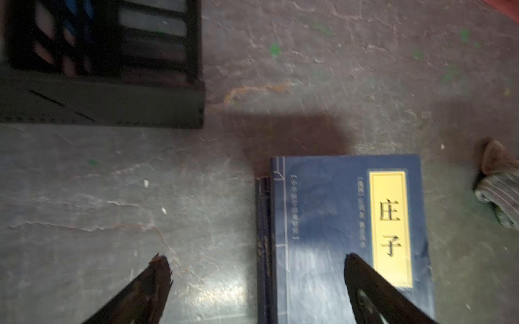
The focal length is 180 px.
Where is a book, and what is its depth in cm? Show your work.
Location: (348, 203)
Endpoints: (272, 240), (427, 238)
Size in pixels = √((427 − 272)² + (240 − 238)²) = 155 px
True size ≈ 13.4 cm
Distance = focal length × true size / size in pixels = 180 × 13.4 / 155 = 15.6 cm
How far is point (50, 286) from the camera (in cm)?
14.7
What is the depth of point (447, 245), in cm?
28.4
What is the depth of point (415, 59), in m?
0.288
